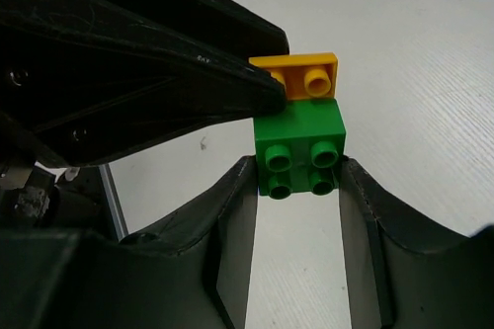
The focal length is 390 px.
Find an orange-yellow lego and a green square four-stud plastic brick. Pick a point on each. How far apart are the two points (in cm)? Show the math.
Orange-yellow lego: pixel (306, 77), depth ≈ 13.9 cm
Green square four-stud plastic brick: pixel (299, 142), depth ≈ 13.5 cm
Offset across the image ≈ 2.3 cm
Depth offset = 13.9 - 13.5 = 0.4 cm
Distance = √(offset across the image² + depth offset²) = √(2.3² + 0.4²) = 2.3 cm
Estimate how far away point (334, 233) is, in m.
0.355
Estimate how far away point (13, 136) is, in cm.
12.2
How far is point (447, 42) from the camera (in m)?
0.381
